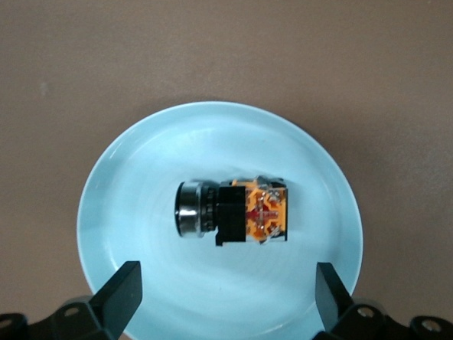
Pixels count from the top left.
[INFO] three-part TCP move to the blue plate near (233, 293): Right by 0.001 m, down by 0.033 m, forward by 0.044 m.
